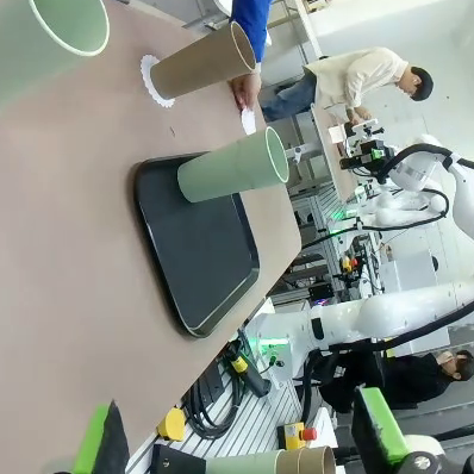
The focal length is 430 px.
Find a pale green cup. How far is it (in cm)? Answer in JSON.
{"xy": [254, 162], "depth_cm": 59.7}
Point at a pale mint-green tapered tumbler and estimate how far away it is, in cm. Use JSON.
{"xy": [37, 37], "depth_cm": 22.9}
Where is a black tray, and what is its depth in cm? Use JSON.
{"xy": [201, 242], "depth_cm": 68.9}
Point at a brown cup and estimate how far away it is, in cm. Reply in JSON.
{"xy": [219, 57], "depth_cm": 59.9}
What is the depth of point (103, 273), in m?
0.463
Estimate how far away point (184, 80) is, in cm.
64.0
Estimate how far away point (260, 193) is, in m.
1.014
